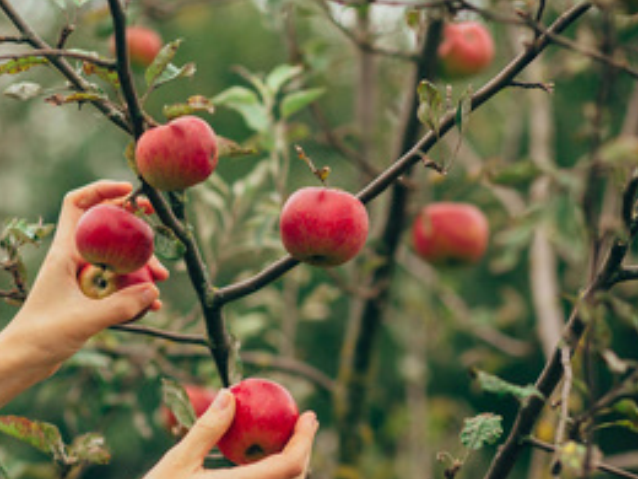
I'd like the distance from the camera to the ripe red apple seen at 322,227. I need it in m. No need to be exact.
approximately 1.31 m
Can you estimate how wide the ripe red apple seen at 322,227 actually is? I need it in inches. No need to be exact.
approximately 3 in
